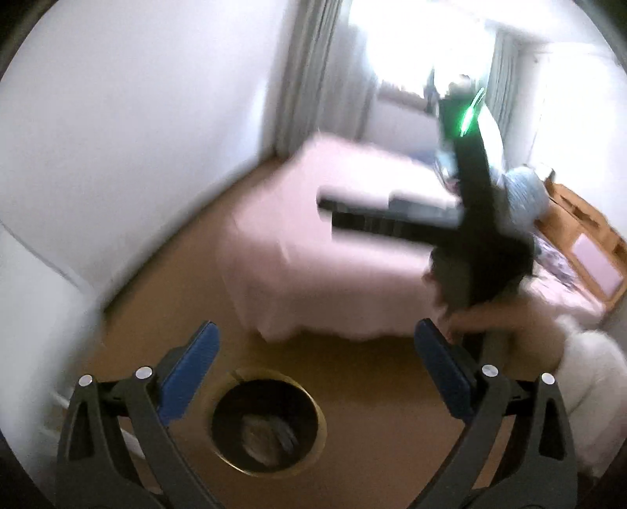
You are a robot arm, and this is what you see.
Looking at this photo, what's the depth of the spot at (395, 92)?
Approximately 2.003 meters.

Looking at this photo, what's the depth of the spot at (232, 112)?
Approximately 1.288 meters.

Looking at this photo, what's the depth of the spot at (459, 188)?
Approximately 0.121 meters.

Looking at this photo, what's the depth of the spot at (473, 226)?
Approximately 0.115 meters.

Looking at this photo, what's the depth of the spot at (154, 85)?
Approximately 0.616 meters.

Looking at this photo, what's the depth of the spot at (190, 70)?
Approximately 0.763 meters.

